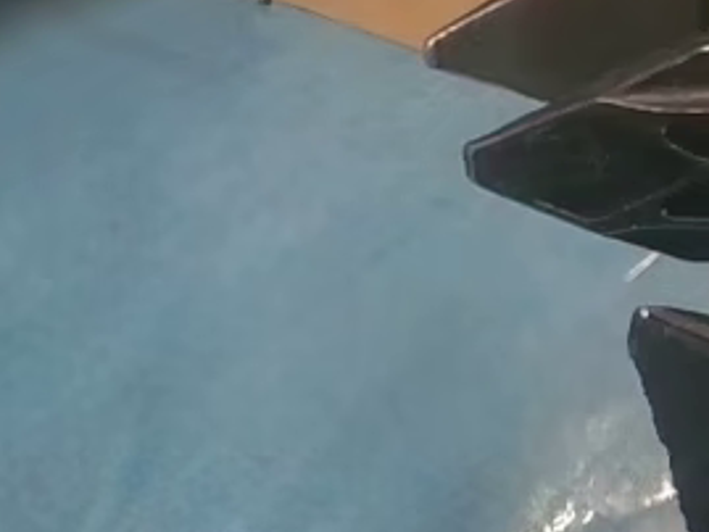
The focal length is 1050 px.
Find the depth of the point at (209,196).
Looks like 34.7 cm.
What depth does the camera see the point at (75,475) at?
Its depth is about 24.1 cm.
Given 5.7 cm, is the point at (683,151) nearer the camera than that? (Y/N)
N
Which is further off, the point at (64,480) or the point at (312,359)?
The point at (312,359), by depth.
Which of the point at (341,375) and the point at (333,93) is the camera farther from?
Farther: the point at (333,93)
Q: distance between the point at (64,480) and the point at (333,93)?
Roughly 22.2 cm in a straight line.
